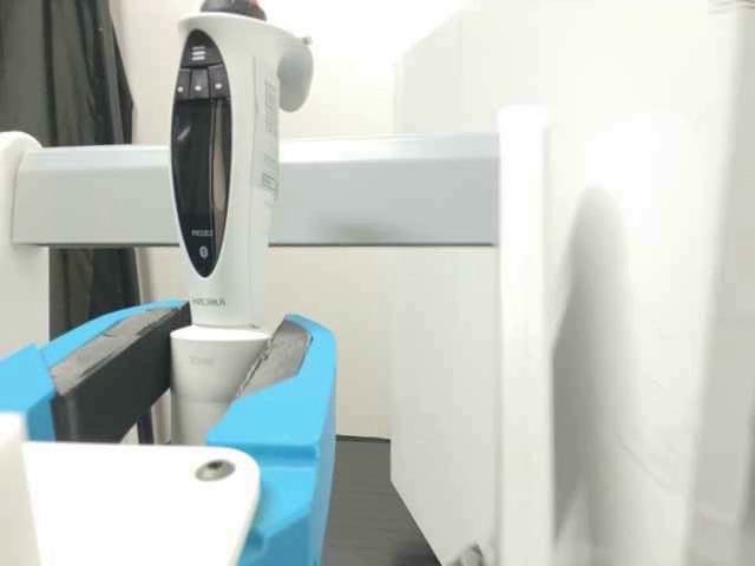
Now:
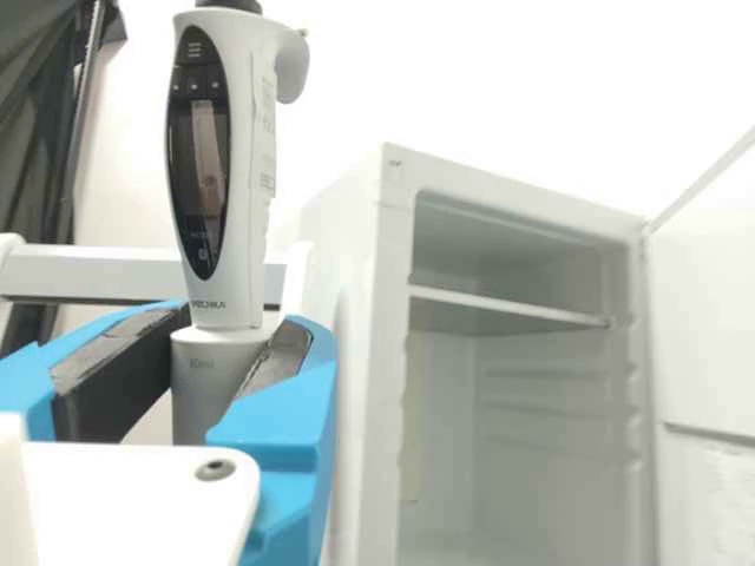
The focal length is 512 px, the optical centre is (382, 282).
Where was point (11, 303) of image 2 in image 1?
[46, 250]
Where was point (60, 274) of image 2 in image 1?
[105, 202]
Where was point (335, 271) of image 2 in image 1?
[570, 151]
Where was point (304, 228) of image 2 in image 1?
[467, 57]
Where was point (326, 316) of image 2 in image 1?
[552, 235]
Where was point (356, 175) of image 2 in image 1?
out of view
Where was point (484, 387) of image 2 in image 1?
hidden
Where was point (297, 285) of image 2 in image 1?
[532, 204]
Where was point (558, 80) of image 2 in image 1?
out of view
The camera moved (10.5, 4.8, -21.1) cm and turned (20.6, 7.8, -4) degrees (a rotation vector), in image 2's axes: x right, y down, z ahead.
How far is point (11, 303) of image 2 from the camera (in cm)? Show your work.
Same point in image 1: (46, 250)
Lens distortion: small
Corrected for the turn = (46, 250) rotated by (-20.6, -7.8, 4) degrees = (-83, 415)
Parallax in y = 415 − 303 = 112 px
Pixels from centre = 415 − 282 = 133 px
Depth = (focal length × move down − pixels from centre × move ahead) / parallax = (512 × 4.8 − 133 × (-21.1)) / 112 = (2457.6 − (-2806.3)) / 112 = 5263.9 / 112 = 47.0 cm
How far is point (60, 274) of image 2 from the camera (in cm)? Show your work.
Same point in image 1: (105, 202)
Lens distortion: small
Corrected for the turn = (105, 202) rotated by (-20.6, -7.8, 4) degrees = (6, 366)
Parallax in y = 366 − 274 = 92 px
Pixels from centre = 366 − 282 = 84 px
Depth = (focal length × move down − pixels from centre × move ahead) / parallax = (512 × 4.8 − 84 × (-21.1)) / 92 = (2457.6 − (-1772.4)) / 92 = 4230 / 92 = 46.0 cm
